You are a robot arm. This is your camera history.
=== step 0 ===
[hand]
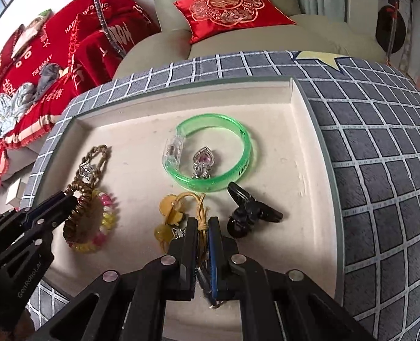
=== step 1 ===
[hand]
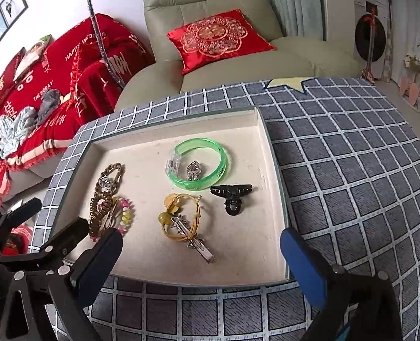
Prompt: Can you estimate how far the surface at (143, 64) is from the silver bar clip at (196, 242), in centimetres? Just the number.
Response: 136

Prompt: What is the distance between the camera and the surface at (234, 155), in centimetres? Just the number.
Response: 24

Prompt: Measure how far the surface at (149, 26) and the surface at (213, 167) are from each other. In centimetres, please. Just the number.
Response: 112

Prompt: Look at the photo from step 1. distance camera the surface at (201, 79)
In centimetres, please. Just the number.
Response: 61

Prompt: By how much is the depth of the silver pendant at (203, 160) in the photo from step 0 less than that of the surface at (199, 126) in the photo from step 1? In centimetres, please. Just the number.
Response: 11

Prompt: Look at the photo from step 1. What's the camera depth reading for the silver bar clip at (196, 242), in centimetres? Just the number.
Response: 17

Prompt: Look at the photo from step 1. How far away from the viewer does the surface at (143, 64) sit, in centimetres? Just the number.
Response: 113

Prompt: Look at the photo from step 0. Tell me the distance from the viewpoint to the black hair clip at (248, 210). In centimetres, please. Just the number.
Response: 12

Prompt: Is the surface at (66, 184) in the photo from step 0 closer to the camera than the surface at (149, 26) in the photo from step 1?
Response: yep

